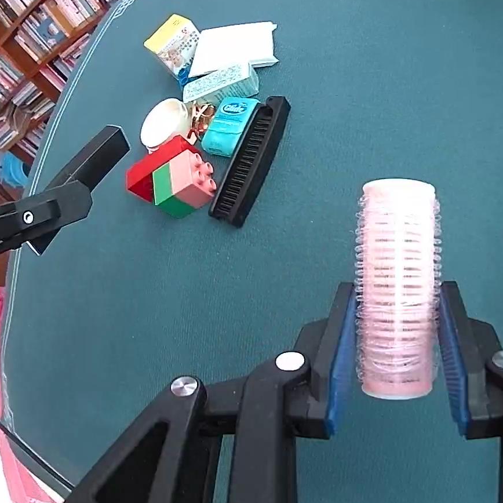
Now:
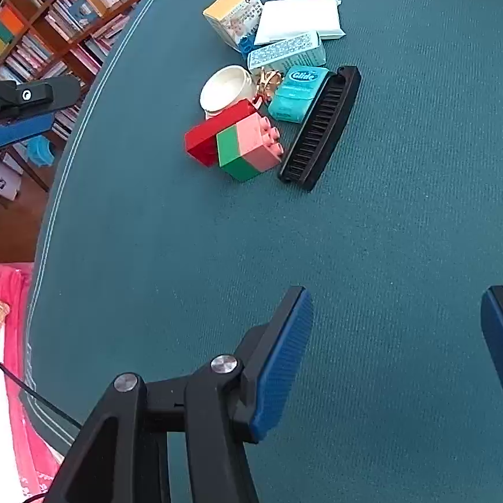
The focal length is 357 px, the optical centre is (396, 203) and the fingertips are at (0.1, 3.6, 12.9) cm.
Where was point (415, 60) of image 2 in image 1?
[350, 84]
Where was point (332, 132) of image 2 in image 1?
[259, 167]
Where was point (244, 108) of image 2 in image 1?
[177, 144]
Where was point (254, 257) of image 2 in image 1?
[191, 294]
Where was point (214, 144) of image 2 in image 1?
[151, 182]
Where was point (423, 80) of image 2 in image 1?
[357, 105]
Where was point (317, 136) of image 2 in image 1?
[244, 172]
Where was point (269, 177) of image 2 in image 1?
[203, 213]
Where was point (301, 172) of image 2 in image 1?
[230, 210]
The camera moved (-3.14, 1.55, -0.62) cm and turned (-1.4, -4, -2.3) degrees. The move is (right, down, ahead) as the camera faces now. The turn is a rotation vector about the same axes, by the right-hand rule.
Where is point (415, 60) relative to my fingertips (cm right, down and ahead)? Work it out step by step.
Same point in image 1: (350, 84)
Lens distortion: too large to triangulate
Depth ≈ 26.7 cm
Right of the camera ≈ 1.5 cm
Down from the camera ≈ -11.3 cm
From the fingertips = (right, down, depth) − fingertips = (1.5, -11.3, 26.7) − (0.1, 3.6, 12.9) = (1.4, -14.9, 13.8) cm
Between the fingers? no
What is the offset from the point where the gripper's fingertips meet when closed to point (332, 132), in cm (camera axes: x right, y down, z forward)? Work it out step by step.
Same point in image 1: (259, 167)
Lens distortion: too large to triangulate
Depth ≈ 24.2 cm
Right of the camera ≈ -4.5 cm
Down from the camera ≈ -4.9 cm
From the fingertips = (right, down, depth) − fingertips = (-4.5, -4.9, 24.2) − (0.1, 3.6, 12.9) = (-4.6, -8.5, 11.3) cm
Between the fingers? no
